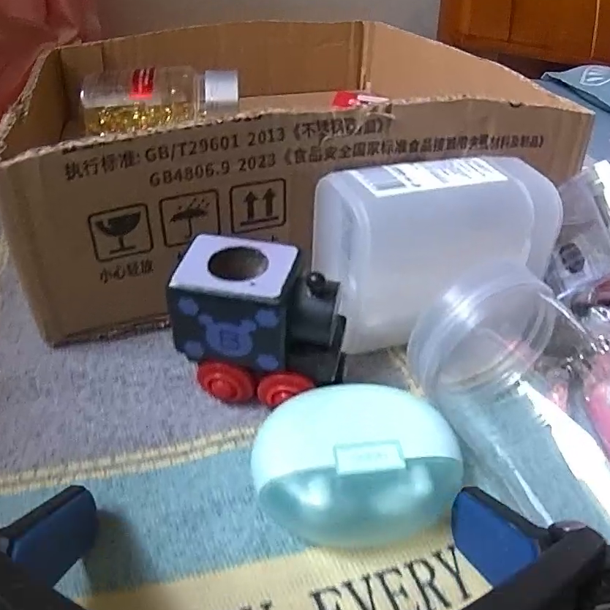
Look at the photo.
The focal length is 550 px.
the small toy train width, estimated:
2 inches.
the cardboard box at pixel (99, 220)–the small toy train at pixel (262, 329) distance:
3 inches.
